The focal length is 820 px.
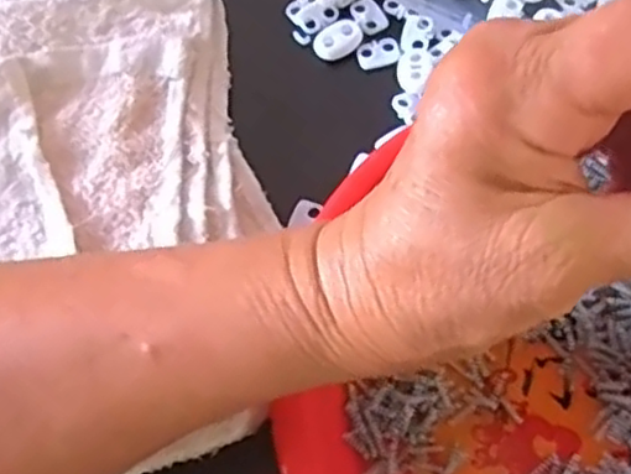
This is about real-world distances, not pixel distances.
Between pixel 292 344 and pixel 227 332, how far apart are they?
0.71 inches

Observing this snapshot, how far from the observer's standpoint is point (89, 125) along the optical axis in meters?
0.331

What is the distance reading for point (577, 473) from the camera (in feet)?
0.910

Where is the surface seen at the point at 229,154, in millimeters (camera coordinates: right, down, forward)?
(-34, -33, 330)

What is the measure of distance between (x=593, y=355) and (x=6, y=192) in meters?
0.228

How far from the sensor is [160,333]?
0.230 metres

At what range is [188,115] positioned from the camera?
334 mm

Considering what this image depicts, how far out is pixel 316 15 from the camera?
0.363 metres

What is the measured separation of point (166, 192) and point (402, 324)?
0.461 feet

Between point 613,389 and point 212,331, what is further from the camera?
point 613,389

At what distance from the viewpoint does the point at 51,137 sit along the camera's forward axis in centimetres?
32.8

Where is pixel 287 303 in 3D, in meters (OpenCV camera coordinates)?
(-0.007, 0.018, 0.223)

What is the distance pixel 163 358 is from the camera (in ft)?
0.746

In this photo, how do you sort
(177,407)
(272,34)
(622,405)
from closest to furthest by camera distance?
(177,407) → (622,405) → (272,34)

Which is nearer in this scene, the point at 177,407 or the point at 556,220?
the point at 556,220

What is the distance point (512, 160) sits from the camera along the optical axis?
179 mm

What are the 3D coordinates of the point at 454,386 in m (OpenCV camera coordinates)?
(0.050, 0.054, 0.294)

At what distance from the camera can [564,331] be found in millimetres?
298

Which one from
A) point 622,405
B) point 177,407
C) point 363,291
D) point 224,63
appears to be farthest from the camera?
point 224,63

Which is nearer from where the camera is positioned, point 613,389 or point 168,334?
point 168,334

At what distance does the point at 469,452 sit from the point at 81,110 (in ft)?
0.659

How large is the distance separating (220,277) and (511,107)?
9.8 centimetres

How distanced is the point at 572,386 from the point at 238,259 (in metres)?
0.136
